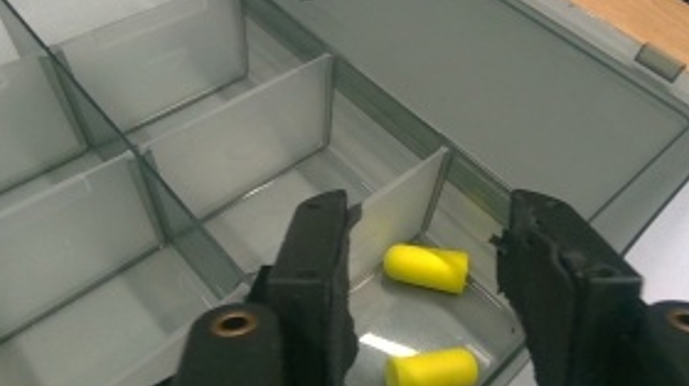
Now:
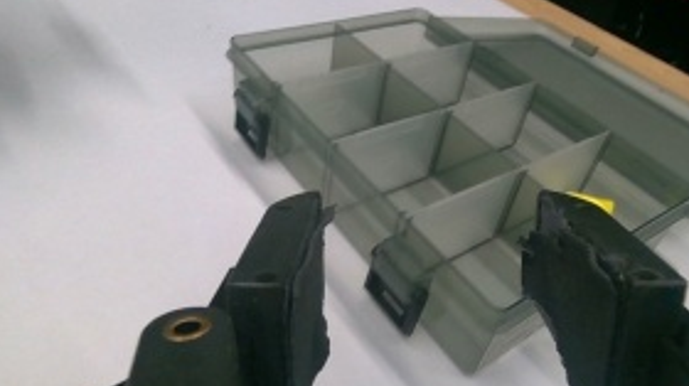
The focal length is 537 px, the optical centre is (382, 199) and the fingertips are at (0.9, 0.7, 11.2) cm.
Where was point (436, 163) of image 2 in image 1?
[169, 223]
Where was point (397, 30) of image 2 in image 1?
out of view
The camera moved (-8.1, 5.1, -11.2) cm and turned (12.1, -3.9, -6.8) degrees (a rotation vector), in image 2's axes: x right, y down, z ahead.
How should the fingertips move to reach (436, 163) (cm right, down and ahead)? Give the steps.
In image 1: (169, 223)
Lens distortion: small
Corrected for the turn = (169, 223) rotated by (-12.1, 3.9, 6.8) degrees = (197, 313)
Disparity in x = 197 − 436 = -239 px
Pixels from centre = 197 − 382 = -185 px
Depth = (focal length × move right − pixels from centre × move ahead) ÷ disparity = (537 × (-8.1) − (-185) × (-11.2)) ÷ (-239) = (-4349.7 − 2072) ÷ (-239) = -6421.7 ÷ (-239) = 26.9 cm
Right of the camera = (x − centre x) × depth ÷ focal length = (436 − 382) × 26.9 ÷ 537 = 2.7 cm
Down from the camera = (y − centre y) × depth ÷ focal length = (163 − 199) × 26.9 ÷ 537 = -1.8 cm
From the fingertips = (right, down, depth) − fingertips = (2.7, -1.8, 26.9) − (0.9, 0.7, 11.2) = (1.8, -2.5, 15.7) cm
Would the fingertips close on that exact spot? no
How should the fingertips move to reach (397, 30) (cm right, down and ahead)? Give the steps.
In image 1: out of view, so can't triangulate
Depth ≈ 32.6 cm
Right of the camera = (x − centre x) × depth ÷ focal length = (397 − 382) × 32.6 ÷ 537 = 0.9 cm
Down from the camera = (y − centre y) × depth ÷ focal length = (30 − 199) × 32.6 ÷ 537 = -10.3 cm
From the fingertips = (right, down, depth) − fingertips = (0.9, -10.3, 32.6) − (0.9, 0.7, 11.2) = (0.0, -11.0, 21.4) cm
Would the fingertips close on that exact spot? no
